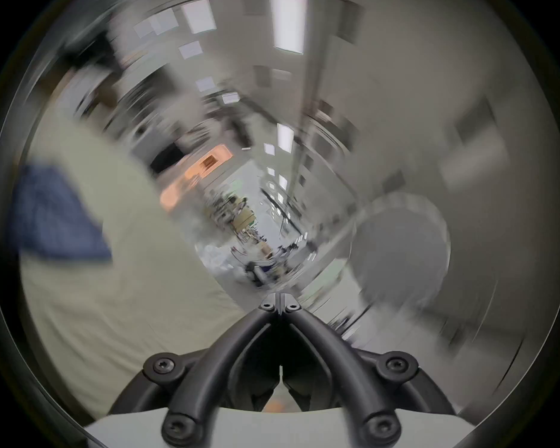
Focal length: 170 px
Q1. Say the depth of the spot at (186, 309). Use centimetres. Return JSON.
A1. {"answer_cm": 66.1}

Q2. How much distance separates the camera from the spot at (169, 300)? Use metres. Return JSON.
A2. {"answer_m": 0.578}

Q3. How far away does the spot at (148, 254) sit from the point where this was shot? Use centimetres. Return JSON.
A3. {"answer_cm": 61.1}

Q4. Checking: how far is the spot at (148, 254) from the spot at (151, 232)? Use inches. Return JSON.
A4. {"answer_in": 6.9}

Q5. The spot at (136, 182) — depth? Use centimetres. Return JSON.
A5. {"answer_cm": 78.6}

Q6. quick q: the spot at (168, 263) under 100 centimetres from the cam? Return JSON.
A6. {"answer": true}

